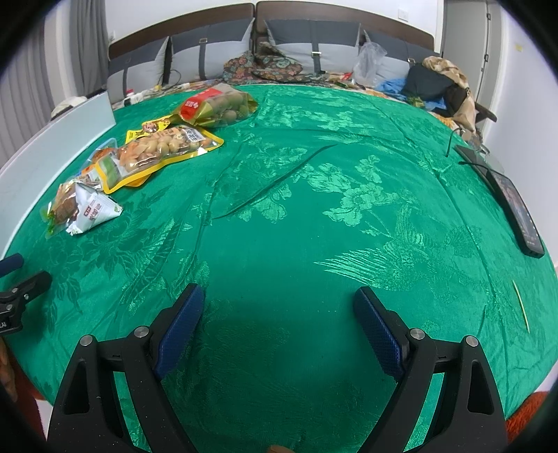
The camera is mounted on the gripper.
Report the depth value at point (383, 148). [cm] It's 24.1 centimetres away.
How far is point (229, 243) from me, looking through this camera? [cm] Estimated at 14.4 centimetres.
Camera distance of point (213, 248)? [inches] About 5.5 inches from the camera.
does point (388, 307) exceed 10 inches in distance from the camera No
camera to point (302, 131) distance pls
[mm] Depth: 263 millimetres.
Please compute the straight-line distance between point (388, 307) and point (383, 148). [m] Roughly 0.213 metres.
